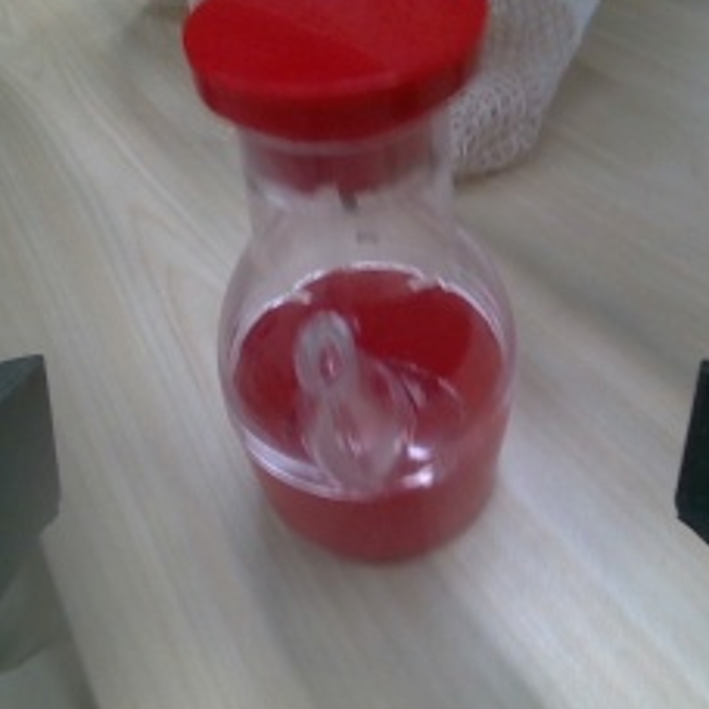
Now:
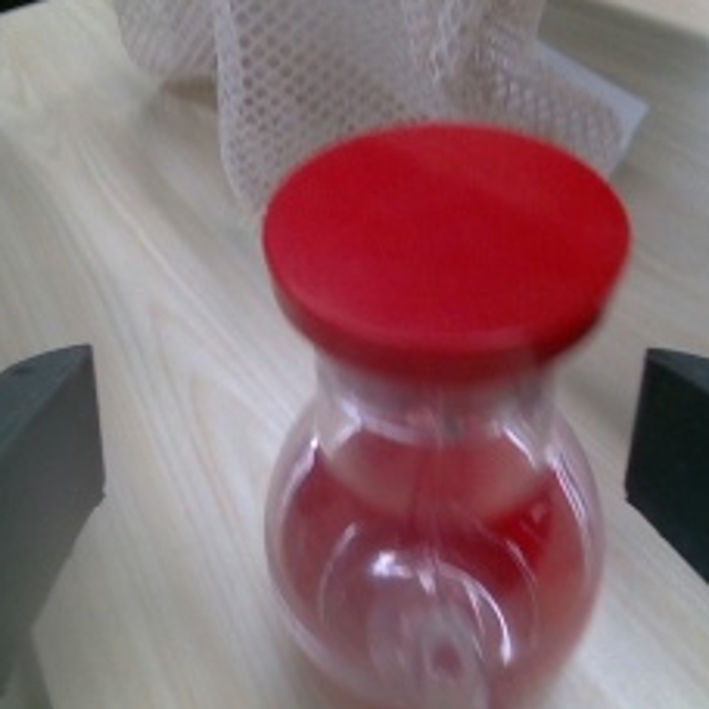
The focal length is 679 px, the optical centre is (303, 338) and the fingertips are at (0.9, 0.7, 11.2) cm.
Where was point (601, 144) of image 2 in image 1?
[555, 39]
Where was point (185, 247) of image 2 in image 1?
[163, 155]
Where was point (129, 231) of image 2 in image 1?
[110, 142]
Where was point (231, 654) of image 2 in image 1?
[199, 492]
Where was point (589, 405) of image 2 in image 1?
[536, 281]
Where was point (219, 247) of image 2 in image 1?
[196, 155]
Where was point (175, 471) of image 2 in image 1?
[151, 345]
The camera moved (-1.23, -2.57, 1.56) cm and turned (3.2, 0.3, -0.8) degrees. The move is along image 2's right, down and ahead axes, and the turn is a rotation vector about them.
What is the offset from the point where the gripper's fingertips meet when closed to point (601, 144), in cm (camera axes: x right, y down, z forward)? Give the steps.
Same point in image 1: (555, 39)
Lens distortion: small
Without the rotation = (555, 39) rotated by (-3.2, -0.3, 0.8) degrees = (549, 87)
Parallax in y = 87 - 144 = -57 px
Pixels from centre = 87 - 338 = -251 px
Depth = (focal length · move down - pixels from centre · move ahead) / parallax = (679 · (-2.57) - (-251) · 1.56) / (-57) = (-1745.03 - (-391.56)) / (-57) = -1353.47 / (-57) = 23.7 cm
Right of the camera = (x - centre x) · depth / focal length = (601 - 303) · 23.7 / 679 = 10.4 cm
Down from the camera = (y - centre y) · depth / focal length = (144 - 338) · 23.7 / 679 = -6.8 cm
Offset = (right, down, depth) - fingertips = (10.4, -6.8, 23.7) - (0.9, 0.7, 11.2) = (9.5, -7.5, 12.5) cm
If I closed now, would that point be between the fingertips? no
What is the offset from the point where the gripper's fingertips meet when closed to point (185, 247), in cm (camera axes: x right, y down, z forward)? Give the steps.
Same point in image 1: (163, 155)
Lens distortion: small
Without the rotation = (163, 155) rotated by (-3.2, -0.3, 0.8) degrees = (163, 193)
Parallax in y = 193 - 247 = -54 px
Pixels from centre = 193 - 338 = -145 px
Depth = (focal length · move down - pixels from centre · move ahead) / parallax = (679 · (-2.57) - (-145) · 1.56) / (-54) = (-1745.03 - (-226.2)) / (-54) = -1518.83 / (-54) = 28.1 cm
Right of the camera = (x - centre x) · depth / focal length = (185 - 303) · 28.1 / 679 = -4.9 cm
Down from the camera = (y - centre y) · depth / focal length = (247 - 338) · 28.1 / 679 = -3.8 cm
Offset = (right, down, depth) - fingertips = (-4.9, -3.8, 28.1) - (0.9, 0.7, 11.2) = (-5.8, -4.5, 16.9) cm
If I closed now, would that point be between the fingertips? no
